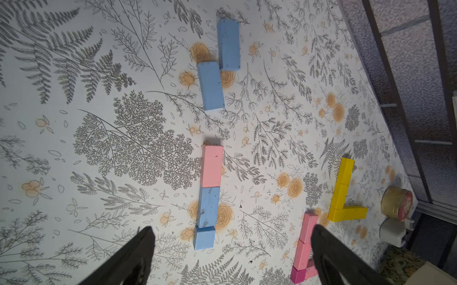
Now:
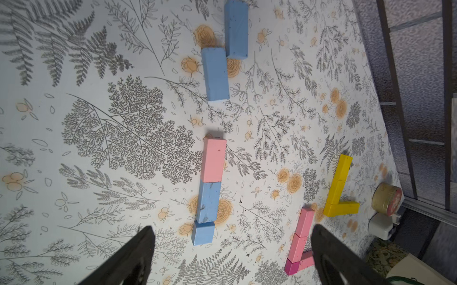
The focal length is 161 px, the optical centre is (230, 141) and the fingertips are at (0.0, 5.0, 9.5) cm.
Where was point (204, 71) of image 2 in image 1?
[200, 83]
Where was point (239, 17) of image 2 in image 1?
[231, 34]
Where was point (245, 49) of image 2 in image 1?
[237, 62]
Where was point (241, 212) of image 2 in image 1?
[242, 217]
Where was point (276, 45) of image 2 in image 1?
[268, 56]
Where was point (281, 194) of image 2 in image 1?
[282, 199]
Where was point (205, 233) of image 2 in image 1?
[206, 238]
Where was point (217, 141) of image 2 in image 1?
[214, 147]
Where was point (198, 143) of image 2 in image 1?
[197, 150]
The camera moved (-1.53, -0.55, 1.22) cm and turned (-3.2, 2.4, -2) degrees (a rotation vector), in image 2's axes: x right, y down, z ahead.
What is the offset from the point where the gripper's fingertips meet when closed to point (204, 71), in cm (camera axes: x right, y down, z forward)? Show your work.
Same point in image 1: (200, 83)
Lens distortion: small
With the camera's turn undone = (200, 83) rotated by (3.2, -2.4, 2) degrees = (194, 71)
Parallax in x = 194 − 204 = -10 px
Pixels from centre = 194 − 230 = -36 px
Depth = (focal length × move right − pixels from centre × move ahead) ÷ parallax = (161 × (-1.53) − (-36) × 1.22) ÷ (-10) = (-246.33 − (-43.92)) ÷ (-10) = -202.41 ÷ (-10) = 20.2 cm
Right of the camera ≈ -3.3 cm
Down from the camera ≈ -8.3 cm
Offset = (right, down, depth) − fingertips = (-3.3, -8.3, 20.2) − (0.0, 5.0, 9.5) = (-3.3, -13.3, 10.7) cm
Between the fingers? no
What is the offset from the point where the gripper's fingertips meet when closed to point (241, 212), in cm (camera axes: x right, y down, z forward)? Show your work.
Same point in image 1: (242, 217)
Lens distortion: small
With the camera's turn undone = (242, 217) rotated by (3.2, -2.4, 2) degrees = (233, 206)
Parallax in x = 233 − 241 = -8 px, too small to triangulate
Estimated depth ≈ 28.9 cm
Right of the camera ≈ 2.0 cm
Down from the camera ≈ 12.0 cm
Offset = (right, down, depth) − fingertips = (2.0, 12.0, 28.9) − (0.0, 5.0, 9.5) = (2.0, 7.0, 19.4) cm
Between the fingers? no
